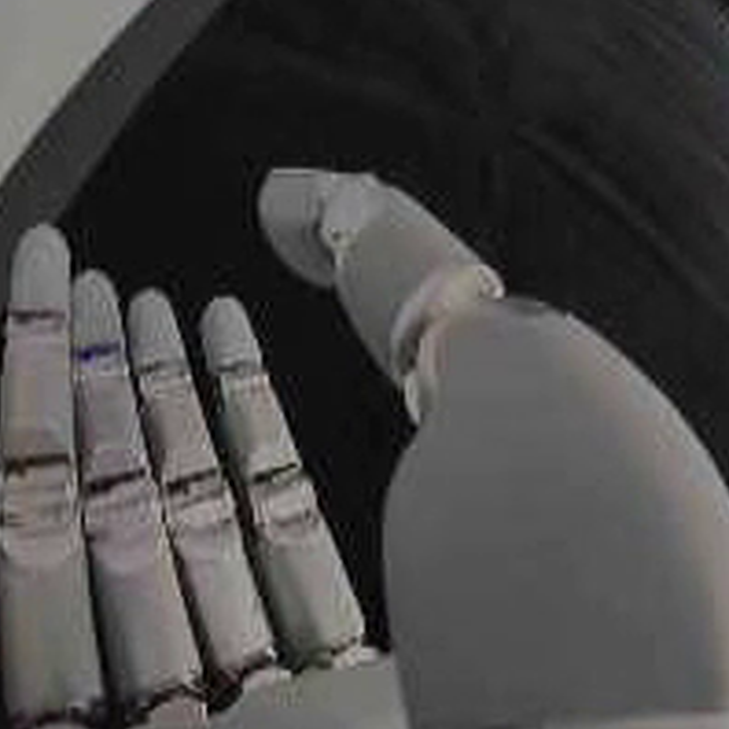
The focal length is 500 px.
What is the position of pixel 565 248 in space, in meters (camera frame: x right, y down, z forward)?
(0.394, -0.184, 0.914)

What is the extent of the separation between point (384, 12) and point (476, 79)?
0.224 m

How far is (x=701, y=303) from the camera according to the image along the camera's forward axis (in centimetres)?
104.6

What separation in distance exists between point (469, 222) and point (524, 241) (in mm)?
123

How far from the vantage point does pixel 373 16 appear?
92.0 cm

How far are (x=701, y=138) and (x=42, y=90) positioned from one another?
5.797ft

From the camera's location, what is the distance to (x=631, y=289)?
953 mm

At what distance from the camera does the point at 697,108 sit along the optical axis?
1393 millimetres

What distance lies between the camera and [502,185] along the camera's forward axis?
900mm

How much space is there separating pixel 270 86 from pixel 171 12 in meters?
0.564

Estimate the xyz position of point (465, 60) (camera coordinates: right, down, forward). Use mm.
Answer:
(215, -524, 974)

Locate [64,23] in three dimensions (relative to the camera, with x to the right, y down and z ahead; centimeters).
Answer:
(-11.9, -10.8, 15.8)

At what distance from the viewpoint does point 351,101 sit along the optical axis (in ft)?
2.742

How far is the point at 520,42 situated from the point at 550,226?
44.2 centimetres

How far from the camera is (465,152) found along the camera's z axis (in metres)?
0.892

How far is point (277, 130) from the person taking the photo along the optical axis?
76.9 cm

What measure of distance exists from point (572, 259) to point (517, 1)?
0.636 metres

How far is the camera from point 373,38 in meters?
0.901
